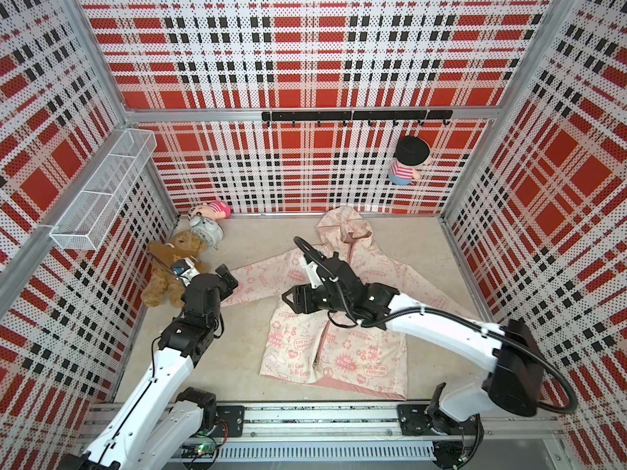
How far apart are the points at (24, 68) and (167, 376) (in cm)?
69.5
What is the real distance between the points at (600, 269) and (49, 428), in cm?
128.7
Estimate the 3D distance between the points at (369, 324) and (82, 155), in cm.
83.1
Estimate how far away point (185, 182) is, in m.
1.148
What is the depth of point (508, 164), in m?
0.912
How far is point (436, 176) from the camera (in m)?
1.138
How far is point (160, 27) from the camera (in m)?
0.749
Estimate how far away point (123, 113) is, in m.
0.886
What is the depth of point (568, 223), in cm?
71.1
